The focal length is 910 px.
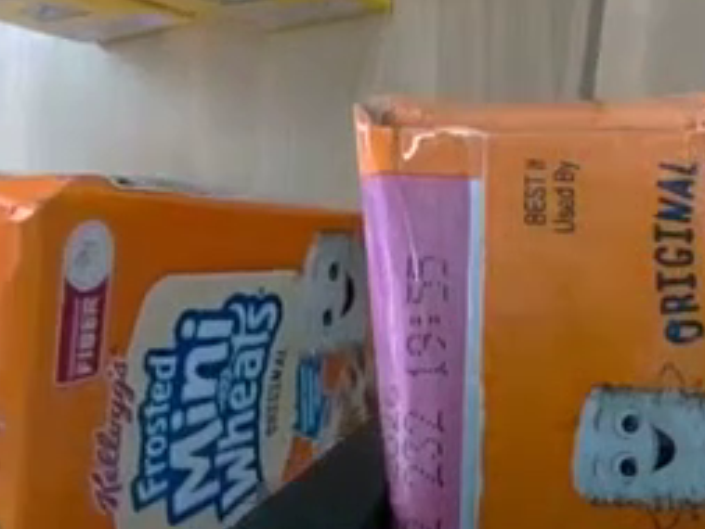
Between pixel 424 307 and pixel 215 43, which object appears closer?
pixel 424 307

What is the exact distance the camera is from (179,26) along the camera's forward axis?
26.4 centimetres

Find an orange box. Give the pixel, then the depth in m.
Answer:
(567, 432), 0.076 m

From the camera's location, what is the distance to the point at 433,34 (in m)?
0.23

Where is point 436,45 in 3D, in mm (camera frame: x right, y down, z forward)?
(21, -54, 225)

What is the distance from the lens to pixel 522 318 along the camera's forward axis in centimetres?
7.6

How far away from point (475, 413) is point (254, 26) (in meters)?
0.19

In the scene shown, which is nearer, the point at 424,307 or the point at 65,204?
the point at 424,307

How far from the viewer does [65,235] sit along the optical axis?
4.20 inches

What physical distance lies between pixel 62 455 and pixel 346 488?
1.66 inches

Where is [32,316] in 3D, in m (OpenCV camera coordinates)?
(-0.035, 0.006, 0.104)

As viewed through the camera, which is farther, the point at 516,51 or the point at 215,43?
the point at 215,43

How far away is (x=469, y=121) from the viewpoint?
0.258 ft

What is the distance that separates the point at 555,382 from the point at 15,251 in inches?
2.40

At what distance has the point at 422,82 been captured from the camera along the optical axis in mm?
227

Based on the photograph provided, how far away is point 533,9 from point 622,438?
0.522 feet

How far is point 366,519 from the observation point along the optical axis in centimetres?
7.7

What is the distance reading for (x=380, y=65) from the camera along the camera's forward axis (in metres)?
0.23
